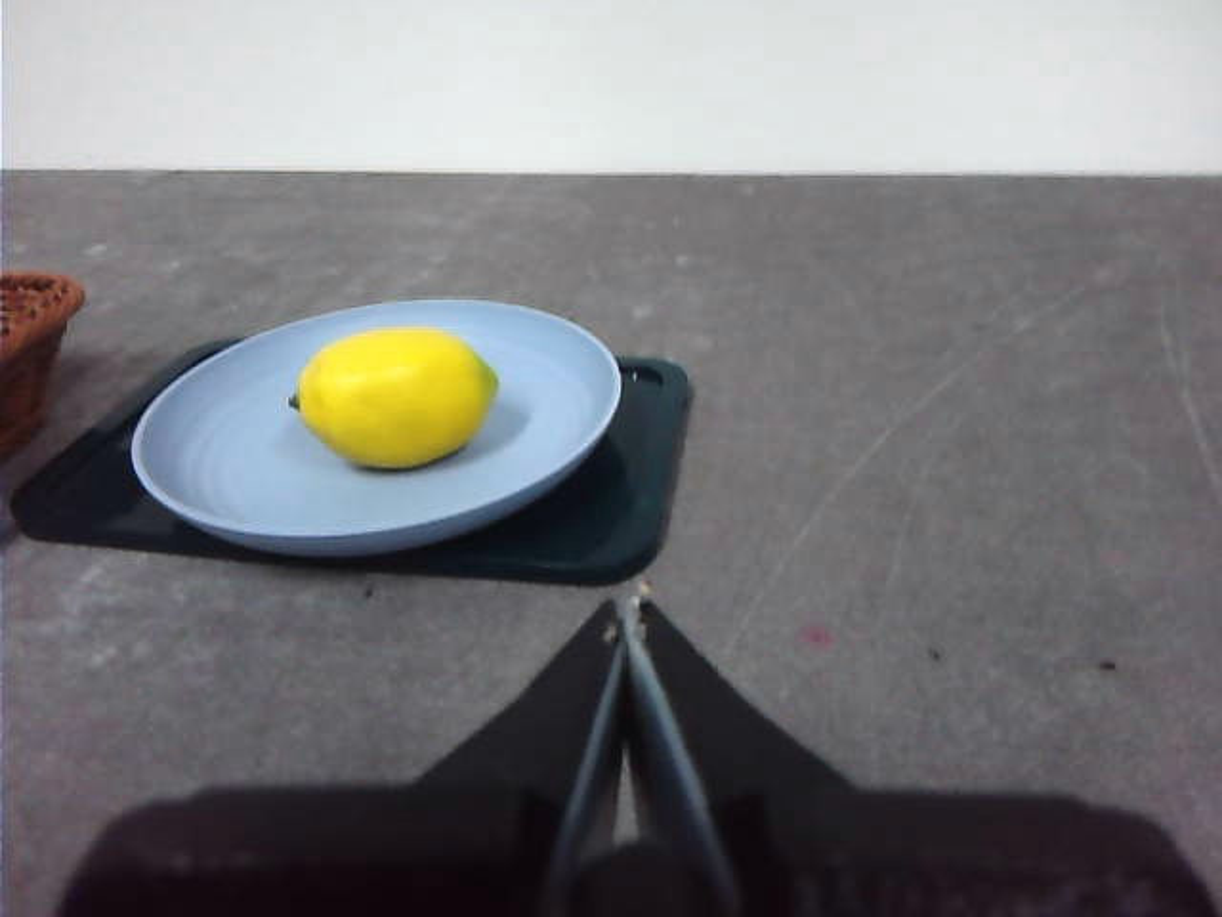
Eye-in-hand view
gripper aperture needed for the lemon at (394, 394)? 7.5 cm
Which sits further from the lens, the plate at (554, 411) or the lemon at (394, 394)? the plate
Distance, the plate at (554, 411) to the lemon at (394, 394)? 8.1 cm
